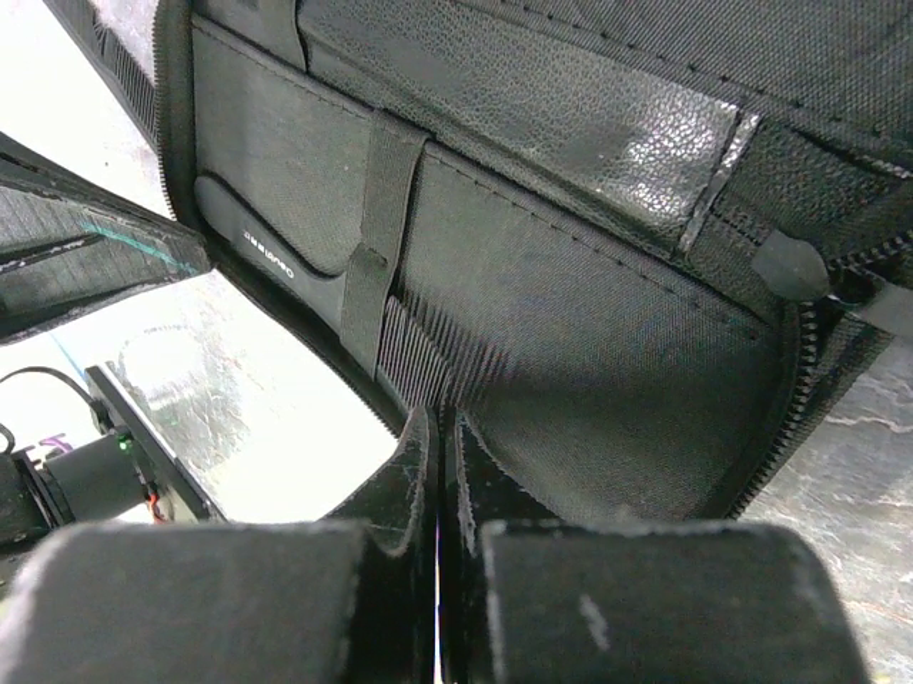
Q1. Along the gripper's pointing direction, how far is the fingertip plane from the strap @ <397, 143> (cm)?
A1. 5.1 cm

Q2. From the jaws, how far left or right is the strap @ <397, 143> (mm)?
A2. left: 12 mm

